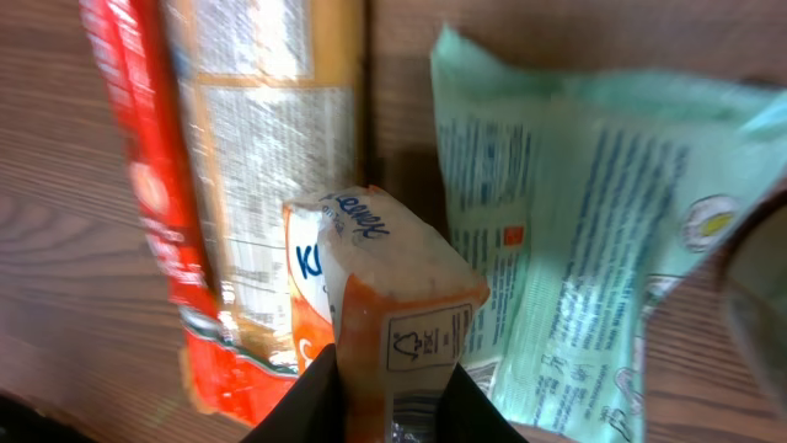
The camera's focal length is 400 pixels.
Query: Operator question: how far should I jog the arm left/right and up/down to center on the orange-and-white packet near x=391, y=357?
Result: right 0.1 cm; up 2.8 cm
Query: Please tell me the depth of the orange-and-white packet near x=391, y=357 as seen from the camera.
Result: 5.9 cm
